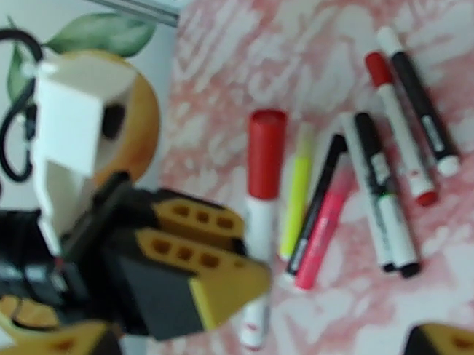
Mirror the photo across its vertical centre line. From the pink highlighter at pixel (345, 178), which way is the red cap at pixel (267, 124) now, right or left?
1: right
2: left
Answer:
1
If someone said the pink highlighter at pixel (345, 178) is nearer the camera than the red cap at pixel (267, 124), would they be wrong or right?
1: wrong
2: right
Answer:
1
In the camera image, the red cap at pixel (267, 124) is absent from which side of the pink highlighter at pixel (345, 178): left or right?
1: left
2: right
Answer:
2
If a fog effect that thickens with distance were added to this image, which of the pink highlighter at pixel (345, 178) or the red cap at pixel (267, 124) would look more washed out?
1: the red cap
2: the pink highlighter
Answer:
2
